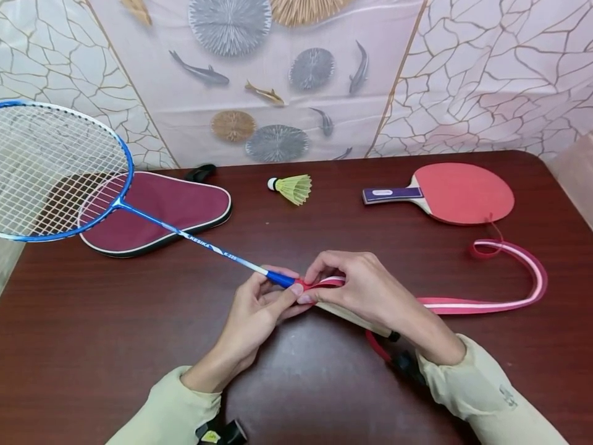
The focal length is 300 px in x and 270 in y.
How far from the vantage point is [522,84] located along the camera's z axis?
483 mm

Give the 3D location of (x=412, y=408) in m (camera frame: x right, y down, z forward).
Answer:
(0.148, 0.266, 0.411)

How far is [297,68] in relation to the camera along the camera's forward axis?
0.422 m

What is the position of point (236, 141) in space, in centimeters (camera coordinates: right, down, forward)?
(-11.4, -17.0, 55.3)

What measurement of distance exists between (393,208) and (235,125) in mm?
331

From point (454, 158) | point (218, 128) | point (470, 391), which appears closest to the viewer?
point (470, 391)

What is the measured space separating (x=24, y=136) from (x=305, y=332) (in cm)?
49.2

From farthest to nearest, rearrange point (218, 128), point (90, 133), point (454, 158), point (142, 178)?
point (454, 158), point (142, 178), point (218, 128), point (90, 133)

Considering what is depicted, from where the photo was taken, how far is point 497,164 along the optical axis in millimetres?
634

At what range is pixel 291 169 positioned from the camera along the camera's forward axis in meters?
0.642

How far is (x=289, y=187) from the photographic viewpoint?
55.1 cm

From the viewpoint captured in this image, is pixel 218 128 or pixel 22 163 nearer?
pixel 22 163

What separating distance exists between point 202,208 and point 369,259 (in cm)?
32.7

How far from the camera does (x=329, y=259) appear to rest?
36.7 centimetres

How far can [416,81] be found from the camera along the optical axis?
0.473m

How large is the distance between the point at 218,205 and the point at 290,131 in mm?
197

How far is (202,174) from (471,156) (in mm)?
538

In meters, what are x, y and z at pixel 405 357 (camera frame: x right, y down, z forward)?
(0.133, 0.186, 0.394)

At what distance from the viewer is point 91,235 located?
0.515 metres

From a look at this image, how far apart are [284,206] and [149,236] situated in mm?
261

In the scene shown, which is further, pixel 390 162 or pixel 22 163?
pixel 390 162

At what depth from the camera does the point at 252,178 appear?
0.619 metres
